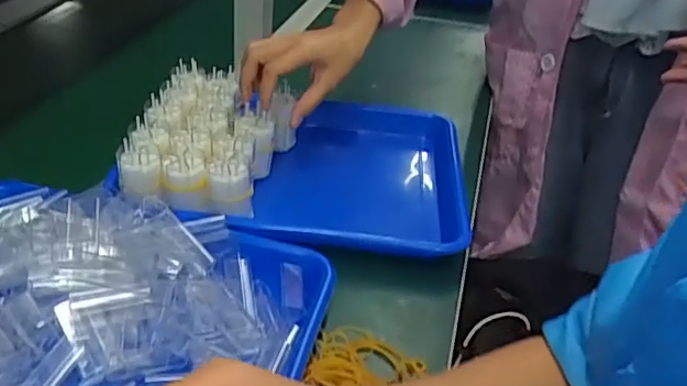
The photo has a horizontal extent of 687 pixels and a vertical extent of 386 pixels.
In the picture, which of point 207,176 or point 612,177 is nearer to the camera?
point 207,176

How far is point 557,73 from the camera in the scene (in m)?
0.754

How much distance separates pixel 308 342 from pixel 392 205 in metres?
0.313

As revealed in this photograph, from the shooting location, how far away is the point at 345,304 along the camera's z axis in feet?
1.661

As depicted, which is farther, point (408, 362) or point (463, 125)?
point (463, 125)

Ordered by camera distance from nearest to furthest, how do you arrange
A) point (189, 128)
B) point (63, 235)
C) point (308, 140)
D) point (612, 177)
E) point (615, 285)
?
point (615, 285), point (63, 235), point (189, 128), point (308, 140), point (612, 177)

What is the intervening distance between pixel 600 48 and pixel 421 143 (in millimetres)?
212

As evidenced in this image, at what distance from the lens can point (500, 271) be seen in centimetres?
87.9

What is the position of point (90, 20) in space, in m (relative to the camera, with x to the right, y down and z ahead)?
(-0.589, -0.399, 1.356)

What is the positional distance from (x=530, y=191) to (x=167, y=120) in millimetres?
459

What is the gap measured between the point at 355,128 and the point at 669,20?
315 millimetres

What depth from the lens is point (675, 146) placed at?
0.719 meters

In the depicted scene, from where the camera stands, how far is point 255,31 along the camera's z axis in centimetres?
139.4

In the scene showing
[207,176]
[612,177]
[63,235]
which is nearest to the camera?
[63,235]

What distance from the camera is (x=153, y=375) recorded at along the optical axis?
0.391 metres

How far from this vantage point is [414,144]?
2.363 feet

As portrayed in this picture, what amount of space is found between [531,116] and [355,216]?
25.6cm

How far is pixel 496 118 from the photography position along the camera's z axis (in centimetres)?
82.3

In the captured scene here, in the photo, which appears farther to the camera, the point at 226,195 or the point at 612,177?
the point at 612,177

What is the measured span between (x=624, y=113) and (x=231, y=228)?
0.486 m

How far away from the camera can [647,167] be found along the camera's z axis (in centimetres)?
74.6

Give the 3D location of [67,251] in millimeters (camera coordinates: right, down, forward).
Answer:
(-205, 43, 431)

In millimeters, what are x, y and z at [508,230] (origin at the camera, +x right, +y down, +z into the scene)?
(210, 50, 862)
